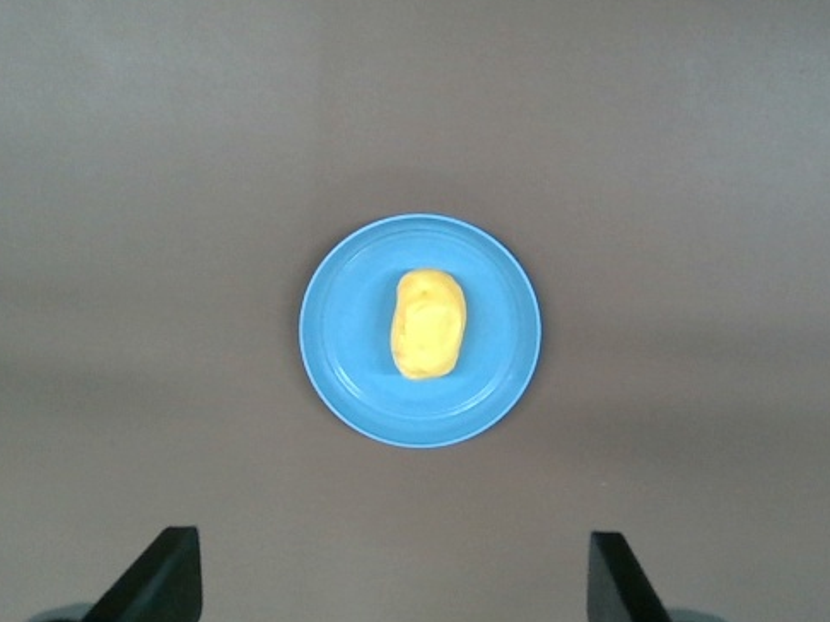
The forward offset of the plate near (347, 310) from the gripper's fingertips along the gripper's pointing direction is 39.6 cm.
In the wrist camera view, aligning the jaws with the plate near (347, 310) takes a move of 6.7 cm to the left and 1.0 cm up.
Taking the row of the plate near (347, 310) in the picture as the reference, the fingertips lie below it.
